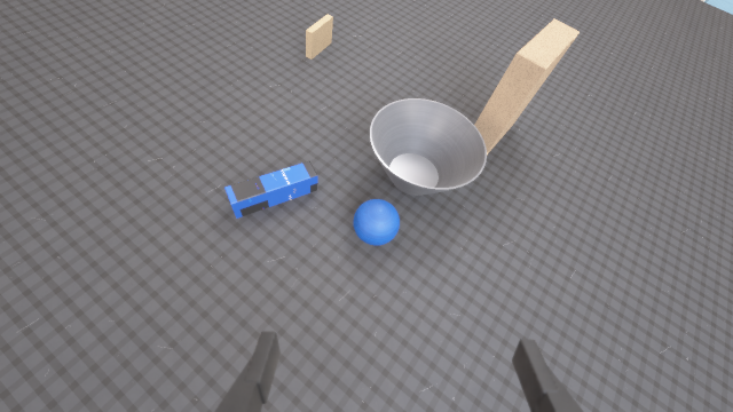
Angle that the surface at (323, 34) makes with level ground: 90 deg
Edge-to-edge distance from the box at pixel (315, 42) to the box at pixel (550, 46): 0.233 meters
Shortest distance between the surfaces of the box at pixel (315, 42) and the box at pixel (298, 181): 0.196 meters
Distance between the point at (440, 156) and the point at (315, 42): 0.229 meters
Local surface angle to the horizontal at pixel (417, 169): 0 deg
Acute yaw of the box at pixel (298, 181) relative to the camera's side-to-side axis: 29 deg
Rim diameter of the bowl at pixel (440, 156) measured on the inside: 0.112 meters
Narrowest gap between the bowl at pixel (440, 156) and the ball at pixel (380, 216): 0.021 meters
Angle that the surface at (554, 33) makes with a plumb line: 90 deg
